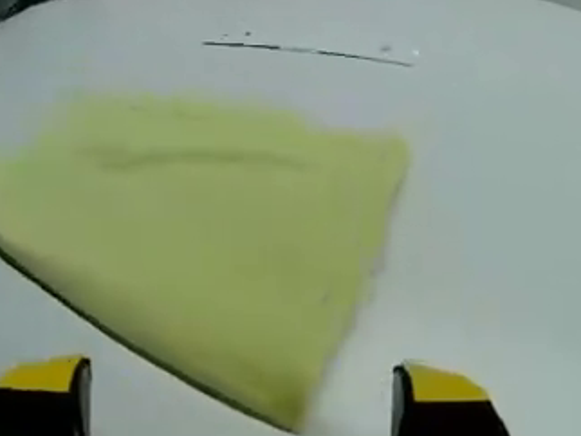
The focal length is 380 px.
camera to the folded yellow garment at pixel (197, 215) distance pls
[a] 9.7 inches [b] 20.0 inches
[a] 9.7 inches
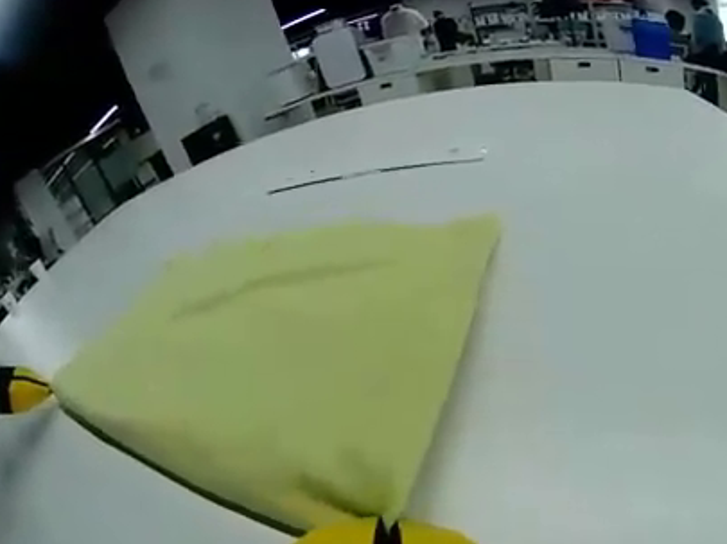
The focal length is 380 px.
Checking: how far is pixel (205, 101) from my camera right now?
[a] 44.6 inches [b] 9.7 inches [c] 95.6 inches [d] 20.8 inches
[c] 95.6 inches
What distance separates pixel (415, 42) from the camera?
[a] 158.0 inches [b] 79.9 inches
[b] 79.9 inches
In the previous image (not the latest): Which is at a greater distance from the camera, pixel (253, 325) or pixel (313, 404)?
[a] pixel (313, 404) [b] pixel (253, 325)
[b] pixel (253, 325)
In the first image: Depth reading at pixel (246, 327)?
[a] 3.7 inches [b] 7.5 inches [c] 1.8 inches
[b] 7.5 inches
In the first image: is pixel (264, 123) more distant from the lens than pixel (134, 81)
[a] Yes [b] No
[b] No
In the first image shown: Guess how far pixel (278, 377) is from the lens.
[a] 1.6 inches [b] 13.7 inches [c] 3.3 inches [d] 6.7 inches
[d] 6.7 inches
